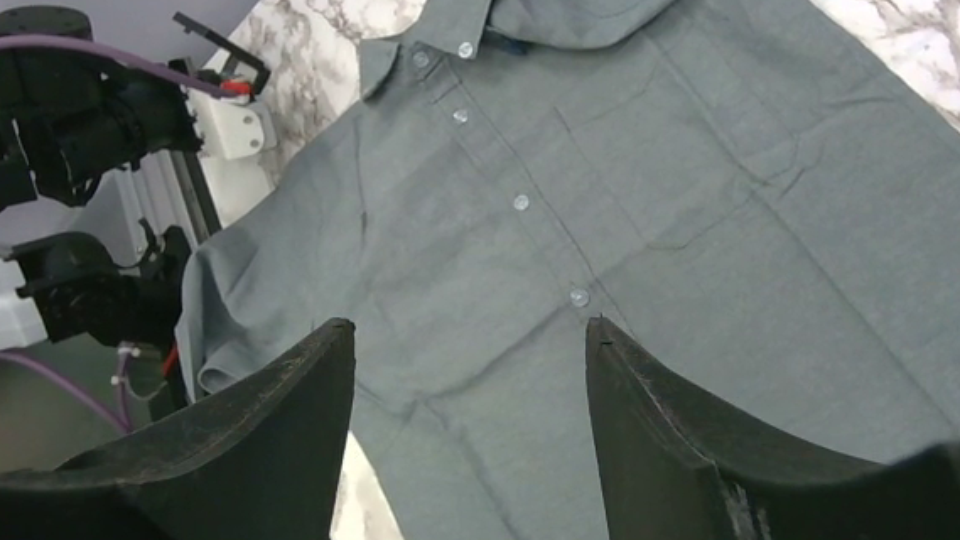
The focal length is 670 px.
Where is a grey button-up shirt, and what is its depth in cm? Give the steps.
Position in the image: (616, 124)
Edge pixels: (399, 518), (875, 58)
Apparent size = sqrt((875 - 399)**2 + (518 - 58)**2) = 662 px
Actual size ~ 42.5 cm
Depth = focal length * actual size / apparent size = 670 * 42.5 / 662 = 43.0 cm
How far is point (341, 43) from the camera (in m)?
0.63
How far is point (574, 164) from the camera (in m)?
0.46
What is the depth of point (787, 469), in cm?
6.5
